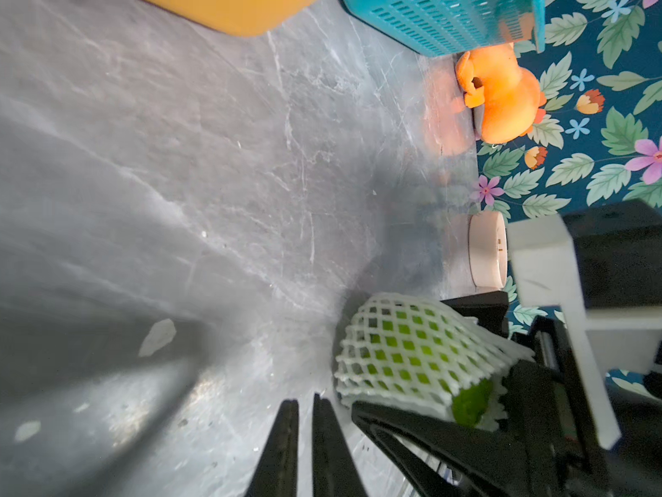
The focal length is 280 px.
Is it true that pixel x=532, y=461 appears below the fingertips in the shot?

yes

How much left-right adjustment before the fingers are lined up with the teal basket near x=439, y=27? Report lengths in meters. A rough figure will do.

right: 0.11 meters

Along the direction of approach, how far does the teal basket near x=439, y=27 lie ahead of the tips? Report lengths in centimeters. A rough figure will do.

23 centimeters

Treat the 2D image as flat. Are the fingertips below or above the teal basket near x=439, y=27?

below

